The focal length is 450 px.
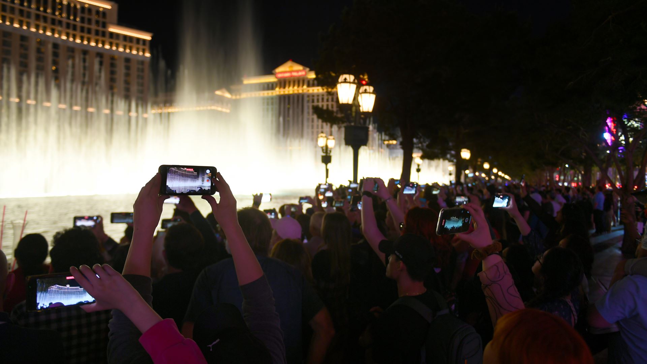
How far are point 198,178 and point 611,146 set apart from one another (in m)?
20.0

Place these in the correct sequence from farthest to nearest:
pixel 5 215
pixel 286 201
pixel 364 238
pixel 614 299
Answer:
pixel 286 201, pixel 5 215, pixel 364 238, pixel 614 299

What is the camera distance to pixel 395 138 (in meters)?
32.3

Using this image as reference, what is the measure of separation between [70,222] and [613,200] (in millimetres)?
23434

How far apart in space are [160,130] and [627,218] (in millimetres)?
42713

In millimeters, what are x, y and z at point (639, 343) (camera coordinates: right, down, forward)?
(1875, 957, 2650)

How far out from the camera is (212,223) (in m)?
7.27

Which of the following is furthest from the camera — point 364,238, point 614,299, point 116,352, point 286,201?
point 286,201

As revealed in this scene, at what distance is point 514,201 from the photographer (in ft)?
13.9

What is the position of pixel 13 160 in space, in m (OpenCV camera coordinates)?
(-21.34, -1.50, 30.72)

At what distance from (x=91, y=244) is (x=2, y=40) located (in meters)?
95.7

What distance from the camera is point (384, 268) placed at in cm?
418

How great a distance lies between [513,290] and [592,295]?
21.3 feet

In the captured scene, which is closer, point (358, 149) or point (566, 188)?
point (358, 149)

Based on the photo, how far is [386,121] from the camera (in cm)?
2875

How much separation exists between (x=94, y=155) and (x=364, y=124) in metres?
31.4

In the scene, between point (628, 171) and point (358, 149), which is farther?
point (628, 171)

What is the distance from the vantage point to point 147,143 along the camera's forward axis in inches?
1606

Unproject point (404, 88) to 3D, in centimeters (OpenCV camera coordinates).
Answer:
(444, -513, 2459)

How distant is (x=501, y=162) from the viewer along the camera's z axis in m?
54.5

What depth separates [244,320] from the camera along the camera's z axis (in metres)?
2.01

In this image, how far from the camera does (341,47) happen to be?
23.8 metres

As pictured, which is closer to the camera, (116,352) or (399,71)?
(116,352)
